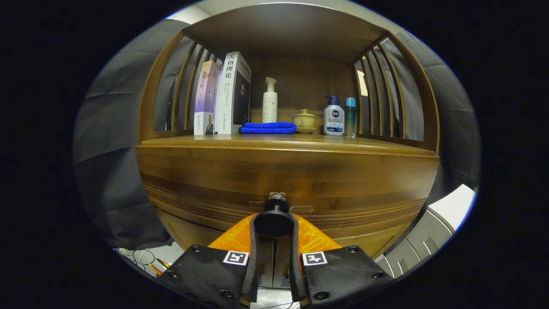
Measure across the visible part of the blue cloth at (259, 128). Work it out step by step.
Actual size ≈ 13.4 cm
Opposite edges: (240, 128), (296, 128)
Size in pixels = 296 - 240 = 56 px
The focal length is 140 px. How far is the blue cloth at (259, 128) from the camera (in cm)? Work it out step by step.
Distance = focal length × actual size / size in pixels = 140 × 13.4 / 56 = 33.5 cm
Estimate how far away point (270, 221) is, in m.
0.11
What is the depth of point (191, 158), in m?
0.15
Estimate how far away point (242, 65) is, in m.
0.30
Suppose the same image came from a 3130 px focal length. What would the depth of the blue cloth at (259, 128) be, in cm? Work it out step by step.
Distance = focal length × actual size / size in pixels = 3130 × 13.4 / 56 = 749.0 cm
